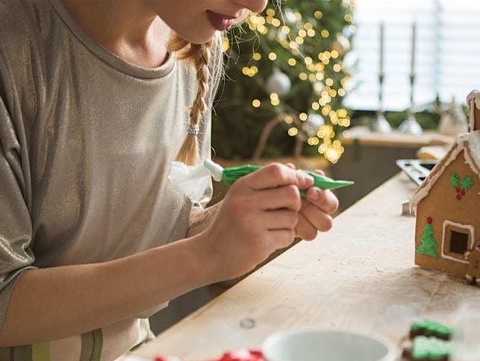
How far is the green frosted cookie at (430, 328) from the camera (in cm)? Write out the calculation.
Edges: (409, 328), (452, 330)
Physical span ≈ 5.2 cm
Span in the image = sqrt((452 - 409)^2 + (330 - 328)^2) = 43 px
Focal length ≈ 760 px
Depth = focal length * physical span / span in the image = 760 * 5.2 / 43 = 91.9 cm
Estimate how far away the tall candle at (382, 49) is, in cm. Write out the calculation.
Edges: (382, 23), (381, 76)
Physical span ≈ 20.4 cm
Span in the image = sqrt((382 - 381)^2 + (76 - 23)^2) = 53 px
Depth = focal length * physical span / span in the image = 760 * 20.4 / 53 = 292.5 cm
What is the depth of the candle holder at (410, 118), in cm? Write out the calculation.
Edges: (410, 73), (418, 135)
Physical span ≈ 23.2 cm
Span in the image = sqrt((418 - 410)^2 + (135 - 73)^2) = 63 px
Depth = focal length * physical span / span in the image = 760 * 23.2 / 63 = 279.9 cm
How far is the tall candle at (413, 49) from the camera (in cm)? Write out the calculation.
Edges: (414, 22), (412, 77)
Physical span ≈ 20.4 cm
Span in the image = sqrt((414 - 412)^2 + (77 - 22)^2) = 55 px
Depth = focal length * physical span / span in the image = 760 * 20.4 / 55 = 281.9 cm
